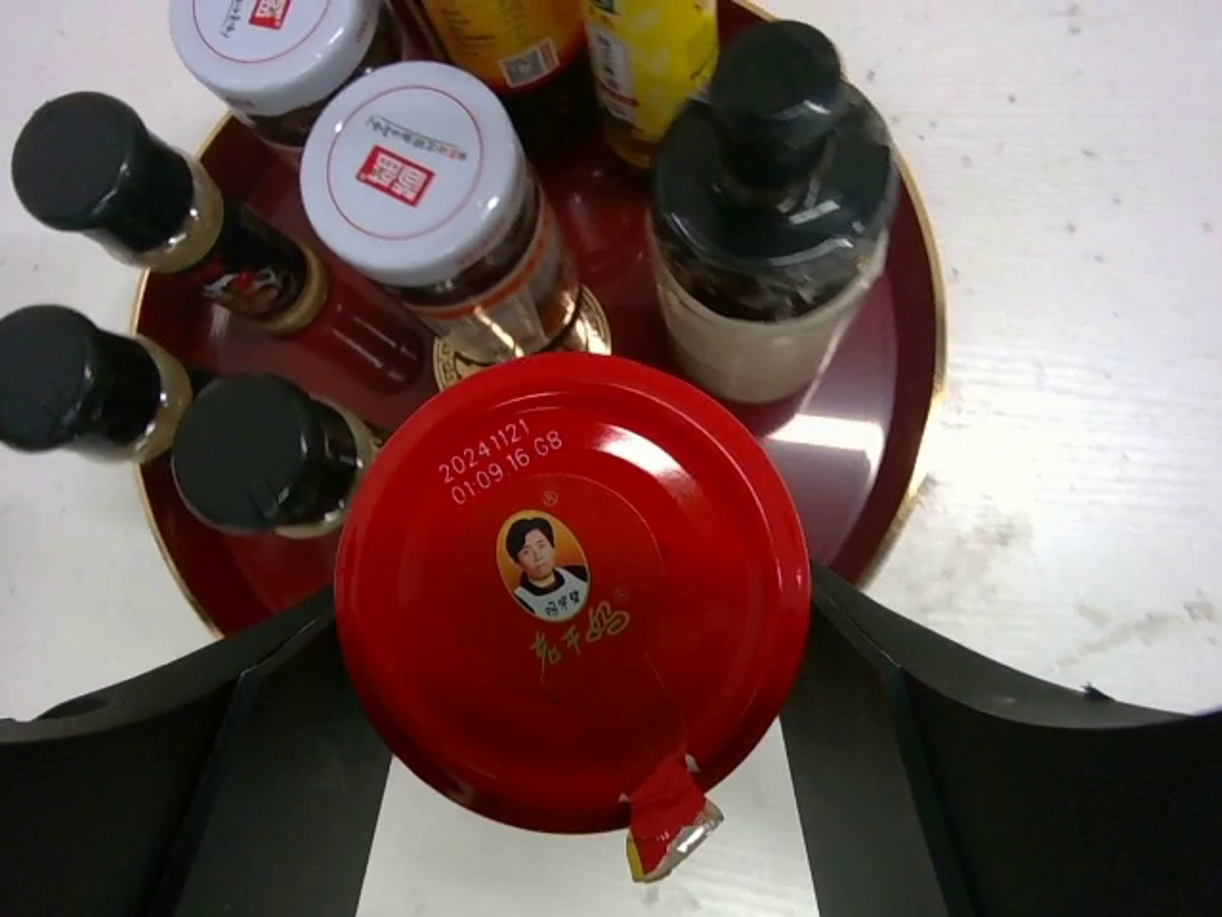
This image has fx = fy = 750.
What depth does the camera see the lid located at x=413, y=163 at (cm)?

approximately 20.2 cm

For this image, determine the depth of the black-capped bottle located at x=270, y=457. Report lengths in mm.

approximately 178 mm

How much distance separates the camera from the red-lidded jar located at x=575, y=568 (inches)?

approximately 4.0 in

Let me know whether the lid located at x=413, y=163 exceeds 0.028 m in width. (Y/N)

Y

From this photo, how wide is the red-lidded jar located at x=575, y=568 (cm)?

approximately 6.3 cm

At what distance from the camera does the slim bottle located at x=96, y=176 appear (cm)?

approximately 20.4 cm

